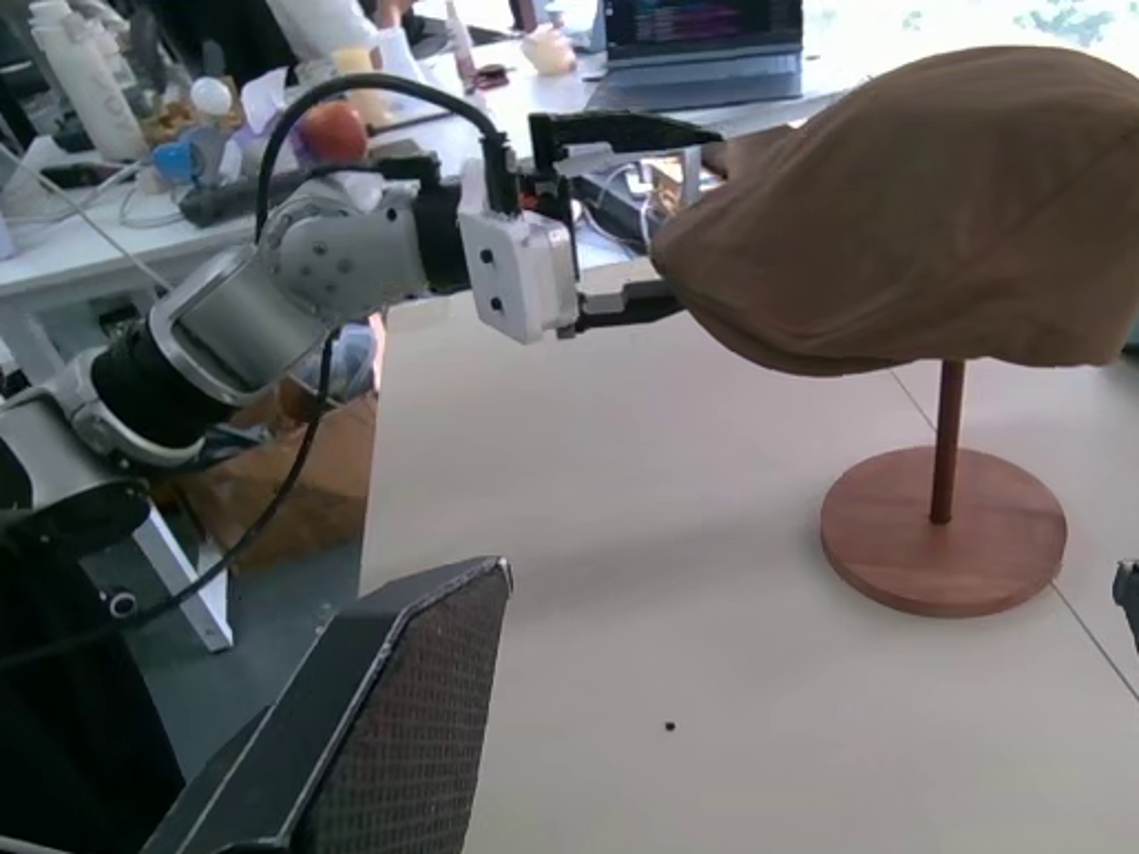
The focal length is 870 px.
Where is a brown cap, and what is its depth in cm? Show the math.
Position in the image: (989, 202)
Edges: (924, 61), (936, 358)
Size in the image = √((936 − 924)² + (358 − 61)²) = 297 px
True size ≈ 12.6 cm
Distance from the camera = focal length × true size ÷ size in the image = 870 × 12.6 ÷ 297 = 36.9 cm
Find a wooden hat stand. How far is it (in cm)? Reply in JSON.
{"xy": [945, 529], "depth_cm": 50.5}
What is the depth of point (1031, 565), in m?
0.477
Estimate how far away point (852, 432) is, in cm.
59.6
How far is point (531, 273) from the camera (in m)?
0.374
